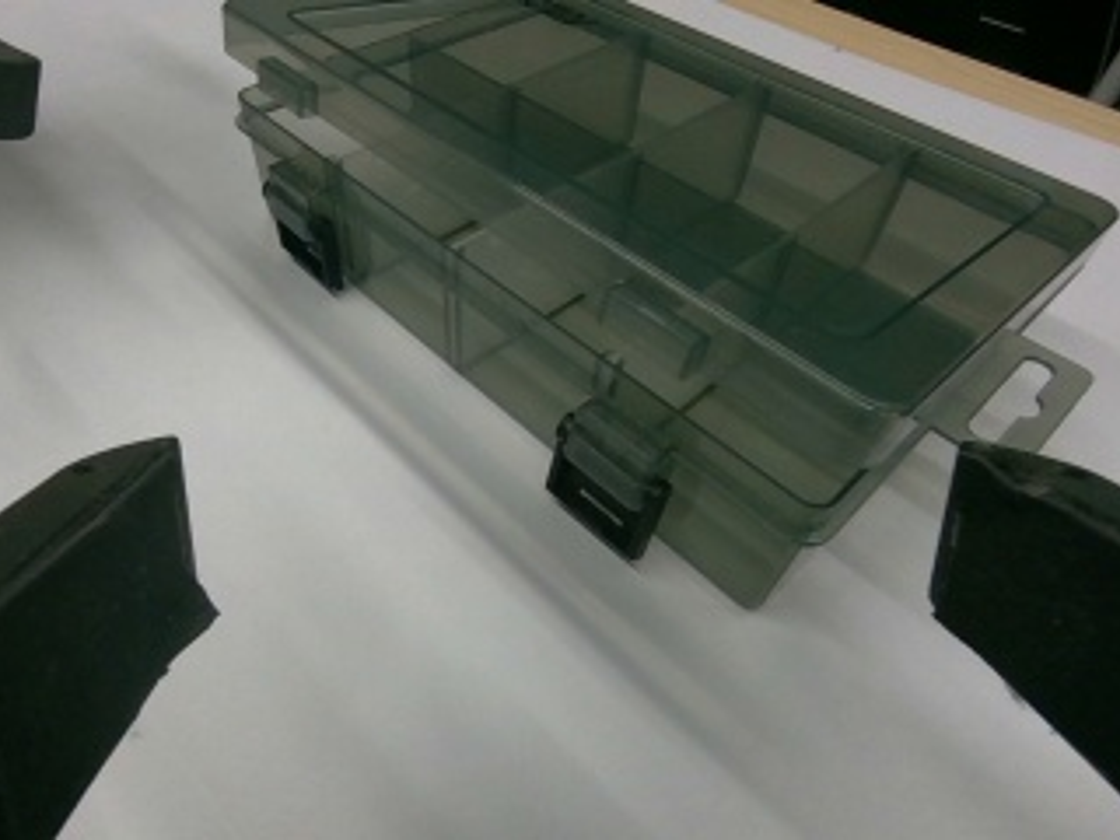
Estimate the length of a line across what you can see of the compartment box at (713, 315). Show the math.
True size: about 21.5 cm
Opposite edges: (239, 121), (1033, 446)
Apparent size = sqrt((1033 - 239)^2 + (446 - 121)^2) = 858 px
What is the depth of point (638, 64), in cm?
25.8
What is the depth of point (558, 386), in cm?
16.8
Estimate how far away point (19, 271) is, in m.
0.228
